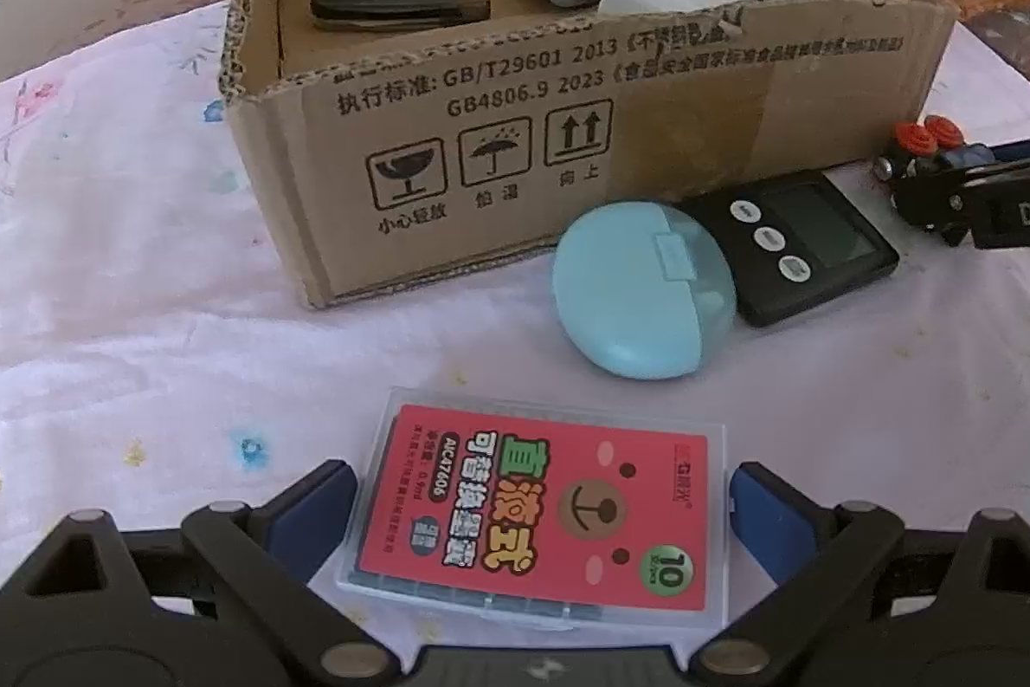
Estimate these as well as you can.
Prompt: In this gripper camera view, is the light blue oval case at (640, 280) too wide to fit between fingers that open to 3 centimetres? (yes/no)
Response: Yes

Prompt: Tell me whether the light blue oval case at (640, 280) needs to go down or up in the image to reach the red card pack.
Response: Down

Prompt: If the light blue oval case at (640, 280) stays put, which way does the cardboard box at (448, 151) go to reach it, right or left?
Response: Right

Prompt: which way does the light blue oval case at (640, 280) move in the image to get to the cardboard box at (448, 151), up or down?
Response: Up

